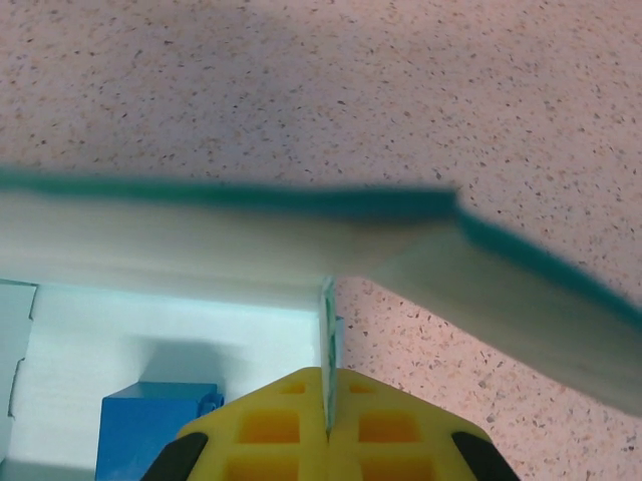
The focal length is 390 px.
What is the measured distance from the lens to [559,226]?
225 mm

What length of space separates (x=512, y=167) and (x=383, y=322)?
0.12 meters

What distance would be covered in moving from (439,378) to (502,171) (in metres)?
0.12

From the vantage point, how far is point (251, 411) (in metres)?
0.07

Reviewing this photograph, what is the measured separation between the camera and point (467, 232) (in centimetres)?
22.0

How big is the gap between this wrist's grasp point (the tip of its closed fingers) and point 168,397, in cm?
9.8

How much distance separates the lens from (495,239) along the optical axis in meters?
0.22

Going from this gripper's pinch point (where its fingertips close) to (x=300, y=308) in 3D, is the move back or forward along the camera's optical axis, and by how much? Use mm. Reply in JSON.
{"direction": "forward", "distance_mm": 103}

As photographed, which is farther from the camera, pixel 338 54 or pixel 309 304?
pixel 338 54

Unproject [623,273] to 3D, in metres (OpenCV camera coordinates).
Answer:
(0.171, 0.016, 0.221)

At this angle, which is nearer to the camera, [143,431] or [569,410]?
[143,431]

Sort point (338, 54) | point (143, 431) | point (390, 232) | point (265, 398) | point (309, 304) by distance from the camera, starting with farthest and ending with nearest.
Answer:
point (338, 54)
point (390, 232)
point (309, 304)
point (143, 431)
point (265, 398)

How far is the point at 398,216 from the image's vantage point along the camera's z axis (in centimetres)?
22.0

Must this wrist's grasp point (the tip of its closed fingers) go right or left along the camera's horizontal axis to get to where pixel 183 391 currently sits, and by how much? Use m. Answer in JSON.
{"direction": "left", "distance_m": 0.063}

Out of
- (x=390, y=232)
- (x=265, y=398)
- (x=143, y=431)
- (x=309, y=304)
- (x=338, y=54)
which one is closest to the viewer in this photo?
(x=265, y=398)

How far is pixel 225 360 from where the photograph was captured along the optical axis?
19.2 centimetres

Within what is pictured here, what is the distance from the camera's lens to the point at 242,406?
73 millimetres

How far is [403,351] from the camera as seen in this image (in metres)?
0.20

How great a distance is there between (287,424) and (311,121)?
189 mm

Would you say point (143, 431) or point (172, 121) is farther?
point (172, 121)

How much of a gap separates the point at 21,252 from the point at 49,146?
0.06 m

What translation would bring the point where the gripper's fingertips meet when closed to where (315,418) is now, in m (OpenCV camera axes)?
(-0.003, -0.004, -0.025)

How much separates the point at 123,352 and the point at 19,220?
93mm

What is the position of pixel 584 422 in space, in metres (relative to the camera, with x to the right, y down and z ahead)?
(0.136, 0.093, 0.202)

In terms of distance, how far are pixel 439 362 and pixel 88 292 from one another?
183mm

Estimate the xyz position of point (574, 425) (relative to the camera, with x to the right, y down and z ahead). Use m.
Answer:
(0.130, 0.094, 0.201)

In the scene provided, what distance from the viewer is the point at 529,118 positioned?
23.9cm
